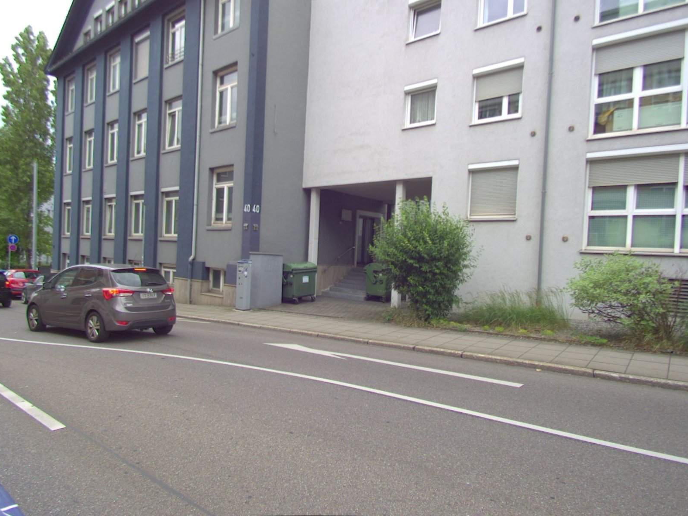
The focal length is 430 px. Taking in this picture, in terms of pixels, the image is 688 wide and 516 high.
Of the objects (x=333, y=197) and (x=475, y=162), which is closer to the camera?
(x=475, y=162)

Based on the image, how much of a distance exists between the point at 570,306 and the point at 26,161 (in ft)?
129

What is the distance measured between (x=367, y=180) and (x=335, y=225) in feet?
13.3

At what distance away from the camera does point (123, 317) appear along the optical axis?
784cm

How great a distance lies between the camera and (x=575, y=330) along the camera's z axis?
9.67m

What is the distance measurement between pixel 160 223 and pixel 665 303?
58.3 feet

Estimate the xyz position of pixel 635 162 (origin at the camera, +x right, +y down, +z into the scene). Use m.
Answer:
(6.85, -2.19, 10.62)

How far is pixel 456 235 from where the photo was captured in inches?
426

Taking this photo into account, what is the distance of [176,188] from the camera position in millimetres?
17948

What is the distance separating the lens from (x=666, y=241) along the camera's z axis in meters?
10.3

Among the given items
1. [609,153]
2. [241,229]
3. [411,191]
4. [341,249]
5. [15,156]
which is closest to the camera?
[609,153]

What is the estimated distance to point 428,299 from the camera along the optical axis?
10795mm

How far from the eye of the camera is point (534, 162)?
464 inches

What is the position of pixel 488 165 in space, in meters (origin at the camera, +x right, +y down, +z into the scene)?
(4.09, -2.55, 12.53)

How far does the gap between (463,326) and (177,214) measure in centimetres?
1484

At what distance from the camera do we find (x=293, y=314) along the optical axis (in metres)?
13.3

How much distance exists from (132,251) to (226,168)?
7.70m

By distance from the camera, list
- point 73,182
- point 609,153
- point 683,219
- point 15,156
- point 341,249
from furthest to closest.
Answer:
point 15,156 → point 73,182 → point 341,249 → point 609,153 → point 683,219

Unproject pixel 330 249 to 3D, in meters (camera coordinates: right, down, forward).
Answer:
(-0.61, -0.37, 18.54)

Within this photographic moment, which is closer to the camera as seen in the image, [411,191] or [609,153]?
[609,153]

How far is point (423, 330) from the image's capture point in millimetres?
10271

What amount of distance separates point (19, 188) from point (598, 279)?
39.9m

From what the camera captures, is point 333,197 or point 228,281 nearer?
point 228,281
